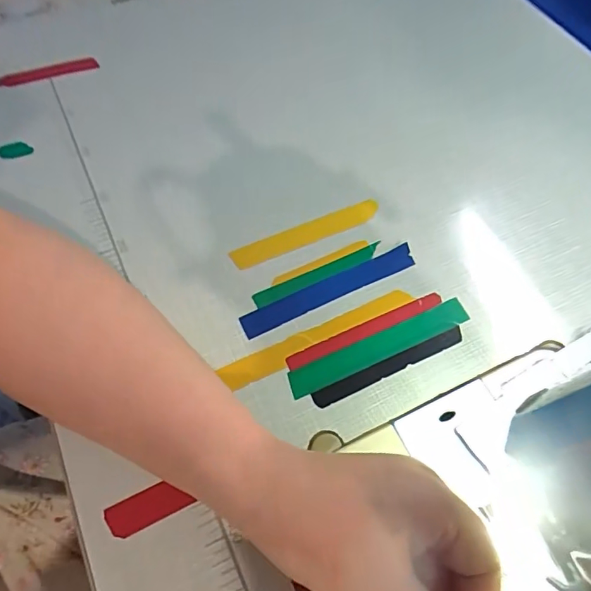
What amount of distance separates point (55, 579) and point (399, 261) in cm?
35.7

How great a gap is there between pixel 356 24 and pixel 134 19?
0.282 meters

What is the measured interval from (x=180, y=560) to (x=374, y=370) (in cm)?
14.5

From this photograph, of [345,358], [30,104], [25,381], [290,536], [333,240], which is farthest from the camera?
[30,104]

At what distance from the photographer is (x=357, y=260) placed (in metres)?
0.325

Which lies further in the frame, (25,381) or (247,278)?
(247,278)

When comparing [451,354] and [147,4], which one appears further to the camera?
[147,4]

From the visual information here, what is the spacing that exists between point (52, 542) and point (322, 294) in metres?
0.292

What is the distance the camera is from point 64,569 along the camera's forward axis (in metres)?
0.376

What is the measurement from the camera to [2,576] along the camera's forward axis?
1.180 ft

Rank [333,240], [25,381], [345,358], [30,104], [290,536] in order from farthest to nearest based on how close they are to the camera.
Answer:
[30,104] → [333,240] → [345,358] → [25,381] → [290,536]

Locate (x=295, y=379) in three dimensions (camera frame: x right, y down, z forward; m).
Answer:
(0.000, 0.050, 0.286)

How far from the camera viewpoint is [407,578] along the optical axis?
0.184 meters

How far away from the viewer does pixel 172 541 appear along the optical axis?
24.2 centimetres

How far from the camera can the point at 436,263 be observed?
321 mm

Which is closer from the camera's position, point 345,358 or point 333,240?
point 345,358

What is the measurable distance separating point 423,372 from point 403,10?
529 mm

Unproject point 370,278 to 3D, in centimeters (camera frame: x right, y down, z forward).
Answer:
(5.0, -1.2, 31.8)

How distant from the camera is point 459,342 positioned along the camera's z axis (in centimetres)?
29.9

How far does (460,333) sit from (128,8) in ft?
1.399

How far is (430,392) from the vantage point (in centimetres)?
28.3

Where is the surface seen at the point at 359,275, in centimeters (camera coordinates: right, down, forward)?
(4.3, -1.3, 31.8)

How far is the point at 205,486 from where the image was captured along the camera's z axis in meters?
0.209
